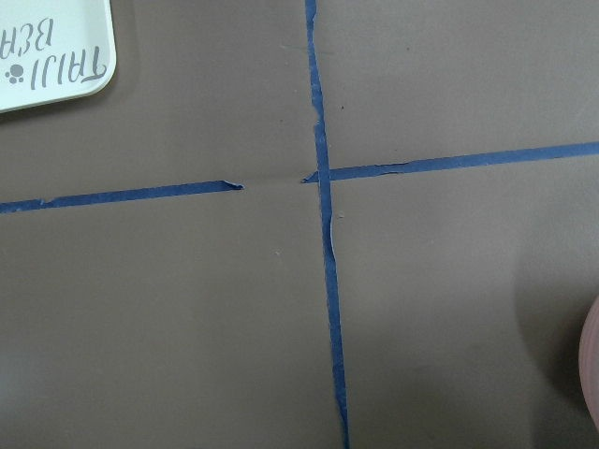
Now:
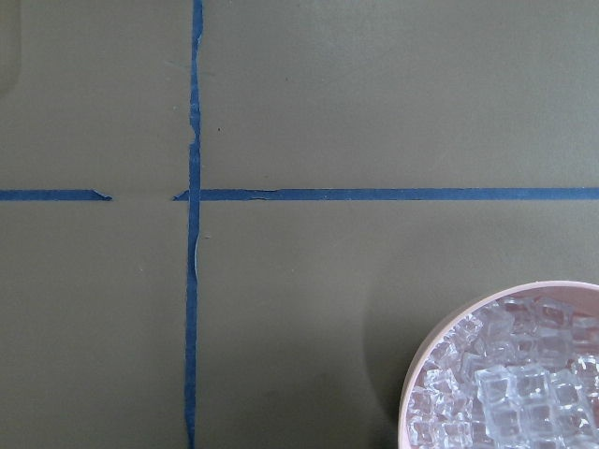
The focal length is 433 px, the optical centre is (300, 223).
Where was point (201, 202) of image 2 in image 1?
[332, 182]
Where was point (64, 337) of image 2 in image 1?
[208, 326]
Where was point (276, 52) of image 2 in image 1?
[394, 22]
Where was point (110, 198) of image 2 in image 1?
[241, 187]
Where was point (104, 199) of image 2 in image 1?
[235, 189]
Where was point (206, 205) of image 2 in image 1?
[337, 184]
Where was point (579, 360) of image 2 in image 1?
out of view
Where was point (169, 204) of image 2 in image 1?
[300, 187]
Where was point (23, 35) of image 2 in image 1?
[139, 36]
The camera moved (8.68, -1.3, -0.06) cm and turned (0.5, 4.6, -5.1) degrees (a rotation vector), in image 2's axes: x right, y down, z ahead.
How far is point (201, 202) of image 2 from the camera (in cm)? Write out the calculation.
In image 1: (332, 182)
Lens distortion: small
Without the rotation = (332, 182) rotated by (-0.5, -4.6, 5.1) degrees = (301, 187)
Parallax in x = 301 - 201 = 100 px
Pixels from centre = 301 - 300 = 1 px
Depth = (focal length * move right - pixels from centre * move ahead) / parallax = (433 * 8.68 - 1 * (-0.06)) / 100 = (3758.44 - (-0.06)) / 100 = 3758.5 / 100 = 37.6 cm
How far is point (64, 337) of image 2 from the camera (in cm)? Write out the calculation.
In image 1: (208, 326)
Lens distortion: small
Without the rotation = (208, 326) rotated by (-0.5, -4.6, 5.1) degrees = (162, 322)
Parallax in x = 162 - 64 = 98 px
Pixels from centre = 162 - 300 = -138 px
Depth = (focal length * move right - pixels from centre * move ahead) / parallax = (433 * 8.68 - (-138) * (-0.06)) / 98 = (3758.44 - 8.28) / 98 = 3750.16 / 98 = 38.3 cm
